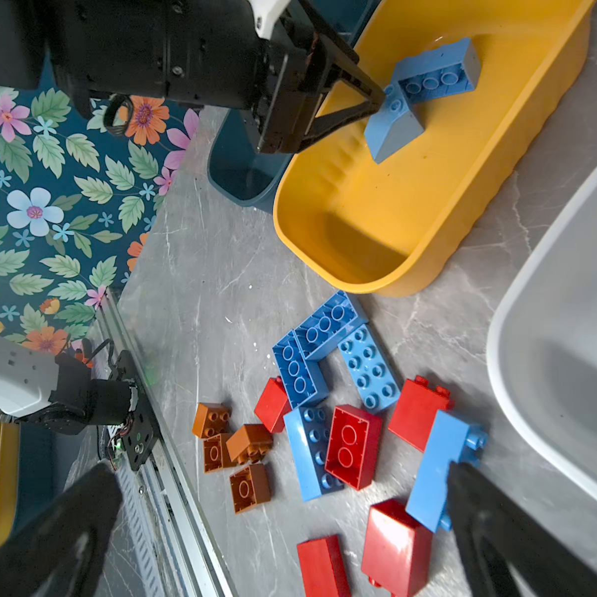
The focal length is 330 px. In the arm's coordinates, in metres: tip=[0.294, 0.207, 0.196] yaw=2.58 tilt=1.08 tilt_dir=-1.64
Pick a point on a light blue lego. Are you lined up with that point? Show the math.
Light blue lego: pixel (454, 442)
Going straight down, the gripper lands at: (463, 467)
Offset right in the image ≈ 0.006 m, ignoring height (the point only appears left of the landing spot because of the viewpoint)
Offset up in the image ≈ 0.013 m
Image right, in the arm's axes = (cos(yaw), sin(yaw)) = (cos(2.58), sin(2.58)) = (-0.846, 0.533)
Image up, in the arm's axes = (-sin(yaw), cos(yaw)) = (-0.533, -0.846)
Move = offset right × image right + offset up × image up = 0.006 × (-0.846, 0.533) + 0.013 × (-0.533, -0.846) = (-0.012, -0.008) m
Target = tip + move = (0.294, 0.207) + (-0.012, -0.008) = (0.282, 0.199) m
Distance to move = √((-0.012)² + (-0.008)²) = 0.014 m
Lined up (within 0.02 m)? 0.014 < 0.02, so yes
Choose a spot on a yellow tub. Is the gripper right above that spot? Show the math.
Yellow tub: pixel (374, 222)
Going straight down, the gripper lands at: (463, 467)
Offset right in the image ≈ -0.032 m
Offset up in the image ≈ 0.190 m
Image right, in the arm's axes = (cos(yaw), sin(yaw)) = (cos(2.58), sin(2.58)) = (-0.846, 0.533)
Image up, in the arm's axes = (-sin(yaw), cos(yaw)) = (-0.533, -0.846)
Move = offset right × image right + offset up × image up = -0.032 × (-0.846, 0.533) + 0.190 × (-0.533, -0.846) = (-0.074, -0.178) m
Target = tip + move = (0.294, 0.207) + (-0.074, -0.178) = (0.220, 0.029) m
Distance to move = √((-0.074)² + (-0.178)²) = 0.193 m
Lined up (within 0.02 m)? 0.193 ≥ 0.02, so no
